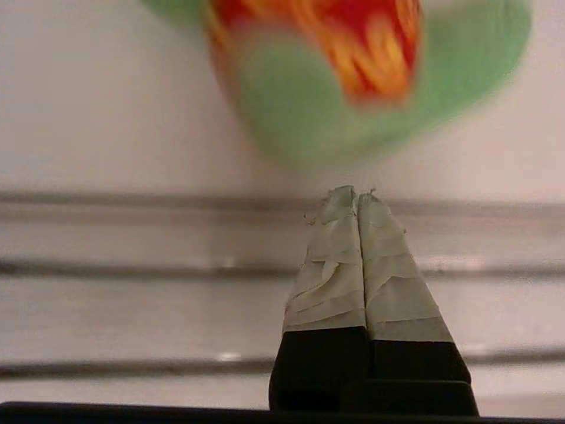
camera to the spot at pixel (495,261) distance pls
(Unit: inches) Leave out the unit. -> 6.0
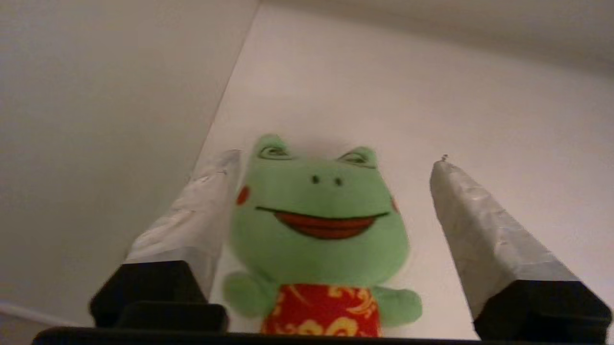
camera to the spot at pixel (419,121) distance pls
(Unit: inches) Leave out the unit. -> 12.1
